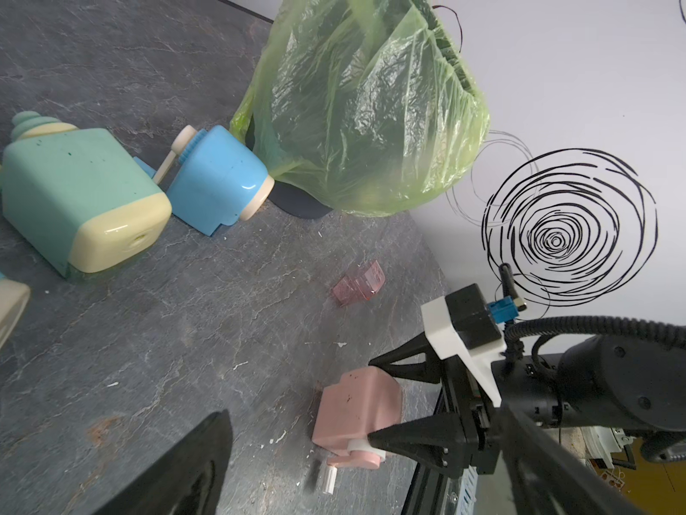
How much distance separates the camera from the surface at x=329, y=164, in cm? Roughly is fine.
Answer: 25 centimeters.
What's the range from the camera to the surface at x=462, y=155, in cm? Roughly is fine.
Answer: 28 centimeters.
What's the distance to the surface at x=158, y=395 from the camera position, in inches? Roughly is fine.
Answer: 9 inches.
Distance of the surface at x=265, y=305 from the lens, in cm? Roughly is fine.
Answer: 32 centimeters.
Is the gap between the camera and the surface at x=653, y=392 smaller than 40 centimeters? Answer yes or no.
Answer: Yes.
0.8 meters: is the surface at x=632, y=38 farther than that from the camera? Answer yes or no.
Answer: No.
